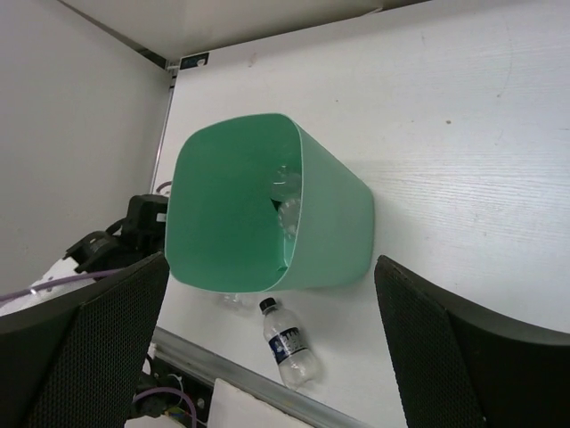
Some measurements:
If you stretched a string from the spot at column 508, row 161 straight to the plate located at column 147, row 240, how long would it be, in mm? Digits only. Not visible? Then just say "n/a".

n/a

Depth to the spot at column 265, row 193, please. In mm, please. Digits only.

581

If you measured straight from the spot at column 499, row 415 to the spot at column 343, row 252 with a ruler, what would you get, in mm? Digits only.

392

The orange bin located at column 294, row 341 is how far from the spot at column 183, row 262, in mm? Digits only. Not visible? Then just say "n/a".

n/a

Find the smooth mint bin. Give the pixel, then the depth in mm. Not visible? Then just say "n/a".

column 334, row 224, 417 mm

